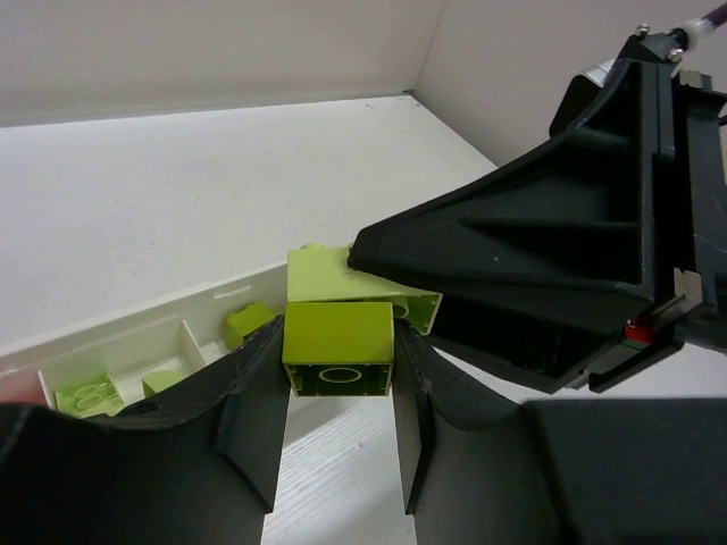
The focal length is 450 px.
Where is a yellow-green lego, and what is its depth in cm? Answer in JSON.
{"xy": [256, 315], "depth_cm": 33.5}
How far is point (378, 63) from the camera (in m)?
0.717
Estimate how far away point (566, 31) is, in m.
0.580
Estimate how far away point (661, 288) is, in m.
0.123
